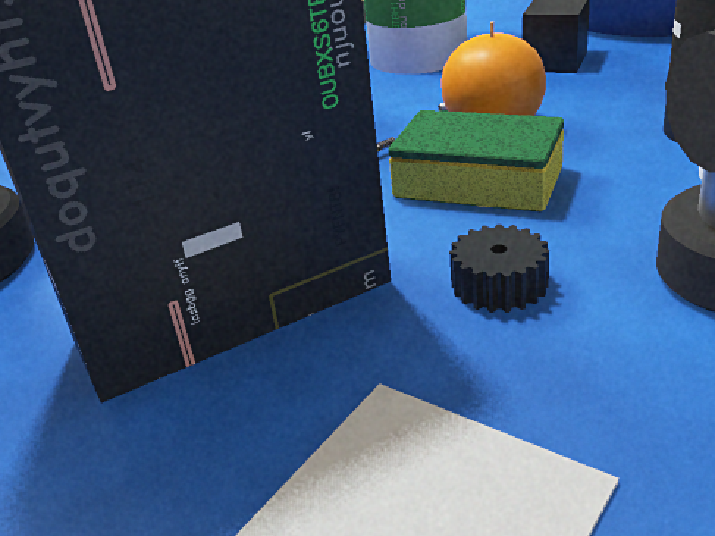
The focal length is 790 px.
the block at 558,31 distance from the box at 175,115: 40 centimeters
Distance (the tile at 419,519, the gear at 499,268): 14 centimeters
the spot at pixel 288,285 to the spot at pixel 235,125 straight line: 9 centimeters
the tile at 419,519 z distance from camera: 28 centimeters
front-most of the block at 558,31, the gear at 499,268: The gear
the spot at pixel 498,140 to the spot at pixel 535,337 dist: 15 centimeters
